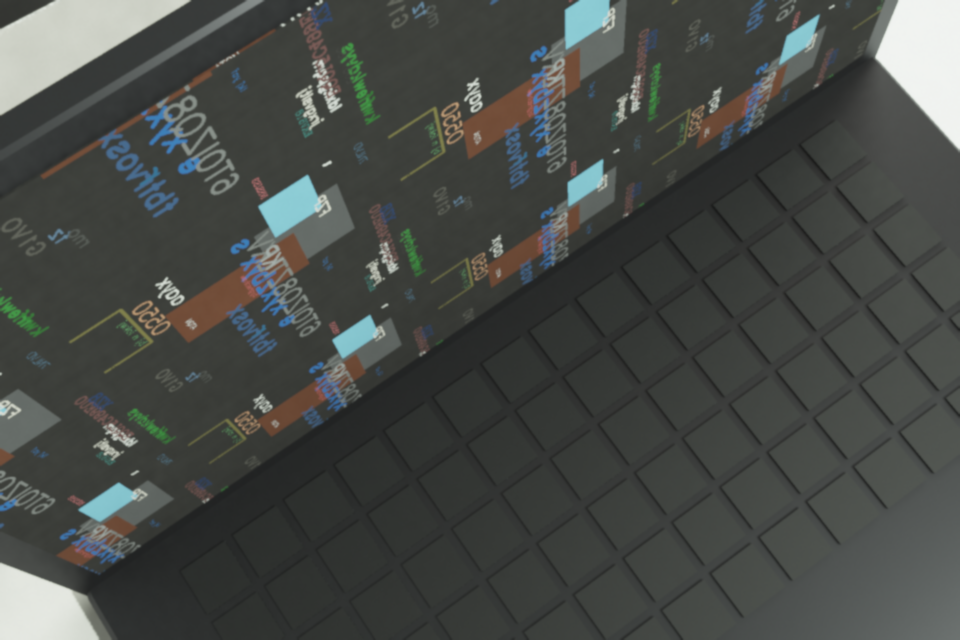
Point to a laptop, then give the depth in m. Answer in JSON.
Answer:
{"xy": [485, 325], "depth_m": 0.384}

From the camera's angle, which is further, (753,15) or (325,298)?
(753,15)

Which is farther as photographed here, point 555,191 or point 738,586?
point 738,586

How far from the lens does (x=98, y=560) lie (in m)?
0.346

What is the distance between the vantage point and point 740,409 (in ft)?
1.225

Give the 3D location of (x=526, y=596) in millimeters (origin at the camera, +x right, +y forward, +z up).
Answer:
(14, 358, -84)

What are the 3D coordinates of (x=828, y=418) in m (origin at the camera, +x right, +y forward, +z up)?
(0.111, 0.372, -0.031)

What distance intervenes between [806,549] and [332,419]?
0.501ft

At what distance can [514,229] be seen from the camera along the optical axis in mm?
339

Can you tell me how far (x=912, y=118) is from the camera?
402mm

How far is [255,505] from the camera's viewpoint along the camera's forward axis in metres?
0.368

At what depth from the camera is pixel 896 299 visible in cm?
38.3

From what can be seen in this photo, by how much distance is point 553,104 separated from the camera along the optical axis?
0.960 ft

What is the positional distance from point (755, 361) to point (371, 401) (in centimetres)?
12.4

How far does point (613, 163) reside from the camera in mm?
345

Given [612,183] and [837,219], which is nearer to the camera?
[612,183]

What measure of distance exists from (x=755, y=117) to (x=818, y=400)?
0.095 m

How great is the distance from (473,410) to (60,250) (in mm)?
178
